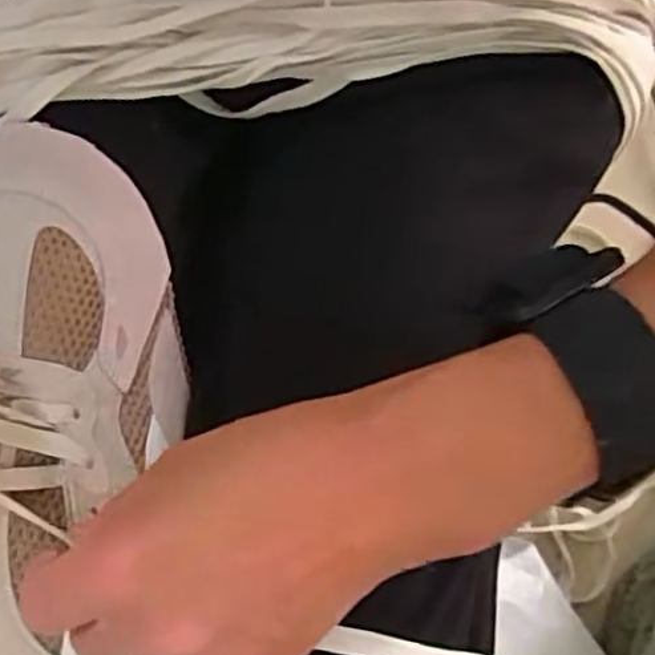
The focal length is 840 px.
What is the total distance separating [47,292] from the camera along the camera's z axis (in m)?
0.288

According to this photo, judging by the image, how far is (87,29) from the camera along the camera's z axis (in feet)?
1.049

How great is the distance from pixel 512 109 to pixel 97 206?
0.538 ft

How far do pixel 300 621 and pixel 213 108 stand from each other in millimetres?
218

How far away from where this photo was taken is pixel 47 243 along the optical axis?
0.287 metres

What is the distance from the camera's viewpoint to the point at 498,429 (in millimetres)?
220

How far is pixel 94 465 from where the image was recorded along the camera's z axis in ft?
0.940

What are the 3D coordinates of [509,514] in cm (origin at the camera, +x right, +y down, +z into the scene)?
(4.6, 4.9, 22.7)

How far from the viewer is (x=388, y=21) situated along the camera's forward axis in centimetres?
33.2

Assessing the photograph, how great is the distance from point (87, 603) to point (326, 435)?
7.7cm

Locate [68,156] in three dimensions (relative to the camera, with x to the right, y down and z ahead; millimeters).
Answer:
(-101, -66, 316)

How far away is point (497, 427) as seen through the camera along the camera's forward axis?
0.220 m

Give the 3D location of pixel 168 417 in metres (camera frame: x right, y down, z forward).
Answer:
(-0.063, 0.035, 0.322)

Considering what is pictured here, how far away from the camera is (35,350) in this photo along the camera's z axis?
28.7 cm

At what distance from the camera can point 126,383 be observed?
0.308 m
